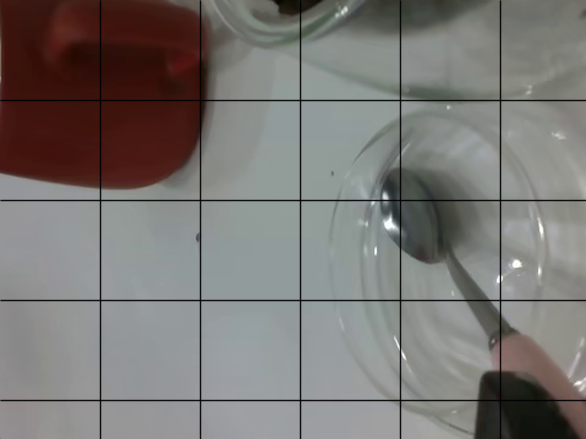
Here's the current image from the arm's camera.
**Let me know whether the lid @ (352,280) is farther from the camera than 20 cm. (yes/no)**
yes

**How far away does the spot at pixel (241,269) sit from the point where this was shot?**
The spot at pixel (241,269) sits about 30.0 cm away.

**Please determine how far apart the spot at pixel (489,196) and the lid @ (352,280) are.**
Straight line: 6.3 cm.

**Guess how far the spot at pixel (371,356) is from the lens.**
Looks like 23.3 cm.

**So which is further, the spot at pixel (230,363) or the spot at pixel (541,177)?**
Looks like the spot at pixel (230,363).

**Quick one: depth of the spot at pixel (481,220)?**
Roughly 19.3 cm from the viewpoint.

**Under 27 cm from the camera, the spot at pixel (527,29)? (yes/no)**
yes

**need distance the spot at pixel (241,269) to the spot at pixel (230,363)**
Somewhere around 4.1 cm.

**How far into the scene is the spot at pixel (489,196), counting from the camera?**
The depth is 19.1 cm.

